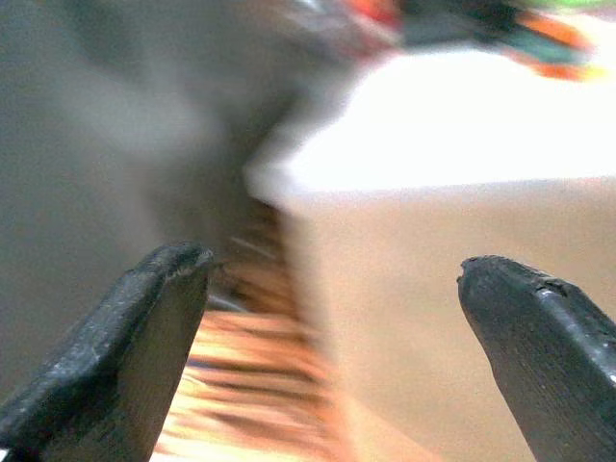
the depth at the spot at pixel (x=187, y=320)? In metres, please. 0.082 metres.
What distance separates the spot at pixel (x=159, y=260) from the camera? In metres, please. 0.080 metres.
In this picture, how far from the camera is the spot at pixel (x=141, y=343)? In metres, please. 0.065 metres.
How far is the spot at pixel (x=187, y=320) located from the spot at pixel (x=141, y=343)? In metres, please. 0.018 metres.
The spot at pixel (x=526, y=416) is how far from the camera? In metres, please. 0.077 metres.
